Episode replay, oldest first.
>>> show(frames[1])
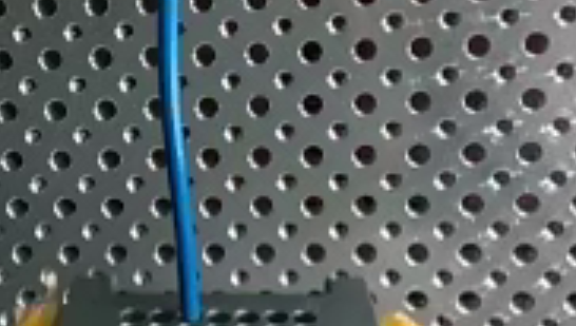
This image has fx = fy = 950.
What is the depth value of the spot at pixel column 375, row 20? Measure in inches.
roughly 14.0 inches
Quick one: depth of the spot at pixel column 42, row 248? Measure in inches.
roughly 15.1 inches
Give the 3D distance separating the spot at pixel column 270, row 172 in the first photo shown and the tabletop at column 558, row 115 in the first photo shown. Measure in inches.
roughly 4.2 inches
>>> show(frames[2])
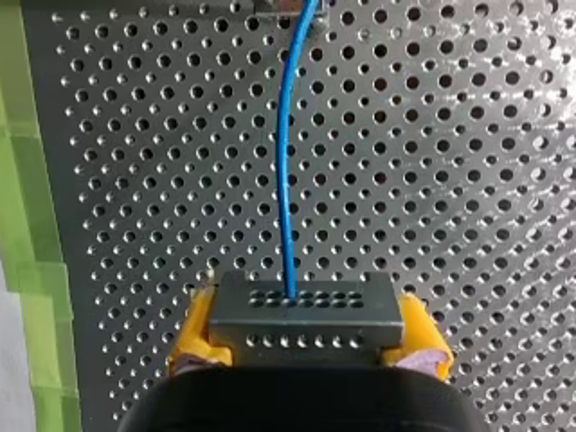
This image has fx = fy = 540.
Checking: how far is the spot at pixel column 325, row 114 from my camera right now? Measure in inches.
roughly 14.0 inches
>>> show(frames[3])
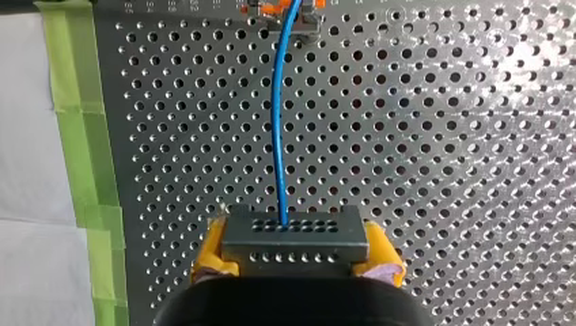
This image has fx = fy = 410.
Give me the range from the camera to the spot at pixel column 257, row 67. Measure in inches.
roughly 14.1 inches
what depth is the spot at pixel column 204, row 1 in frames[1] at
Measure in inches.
roughly 14.2 inches
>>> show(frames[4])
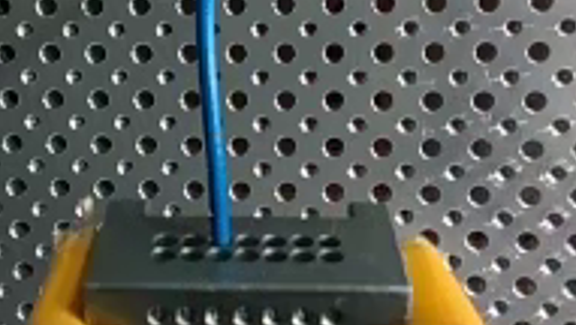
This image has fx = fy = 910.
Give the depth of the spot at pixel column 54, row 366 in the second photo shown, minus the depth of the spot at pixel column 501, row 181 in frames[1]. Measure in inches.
2.4 inches
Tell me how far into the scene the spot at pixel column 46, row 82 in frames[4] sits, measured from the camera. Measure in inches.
roughly 15.0 inches
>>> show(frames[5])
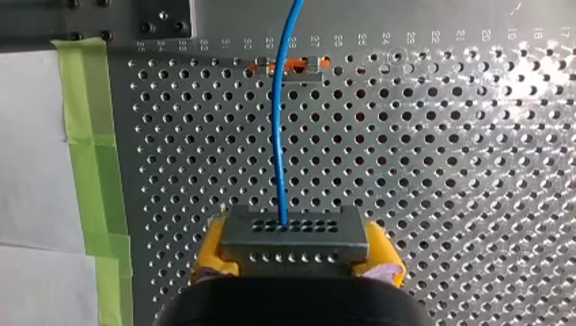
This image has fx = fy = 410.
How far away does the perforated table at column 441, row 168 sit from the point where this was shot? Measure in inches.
roughly 14.4 inches
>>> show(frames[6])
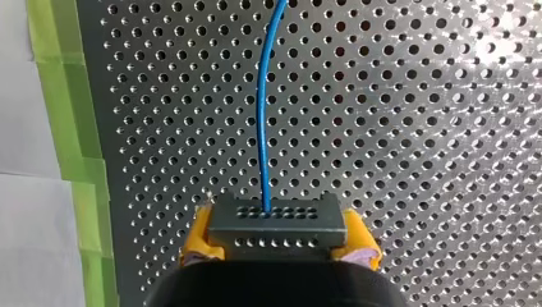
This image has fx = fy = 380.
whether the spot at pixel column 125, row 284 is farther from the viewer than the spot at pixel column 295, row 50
yes
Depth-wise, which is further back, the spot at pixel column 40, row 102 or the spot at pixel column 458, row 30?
the spot at pixel column 40, row 102
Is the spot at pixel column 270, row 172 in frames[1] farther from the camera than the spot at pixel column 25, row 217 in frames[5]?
no
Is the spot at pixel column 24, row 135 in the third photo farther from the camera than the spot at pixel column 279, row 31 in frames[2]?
yes
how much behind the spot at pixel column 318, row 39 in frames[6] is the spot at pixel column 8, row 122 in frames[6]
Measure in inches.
roughly 2.5 inches
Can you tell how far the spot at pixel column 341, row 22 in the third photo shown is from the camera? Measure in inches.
roughly 13.4 inches
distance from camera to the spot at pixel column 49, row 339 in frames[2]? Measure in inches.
roughly 16.8 inches
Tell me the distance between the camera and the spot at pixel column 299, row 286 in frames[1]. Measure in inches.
roughly 15.1 inches
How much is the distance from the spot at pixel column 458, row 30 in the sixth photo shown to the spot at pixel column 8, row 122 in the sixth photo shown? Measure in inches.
roughly 17.0 inches
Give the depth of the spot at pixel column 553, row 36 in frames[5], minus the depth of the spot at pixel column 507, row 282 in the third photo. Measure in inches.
-2.2 inches
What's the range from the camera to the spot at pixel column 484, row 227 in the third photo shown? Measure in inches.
roughly 14.7 inches
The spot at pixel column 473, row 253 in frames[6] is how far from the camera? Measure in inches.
roughly 14.8 inches
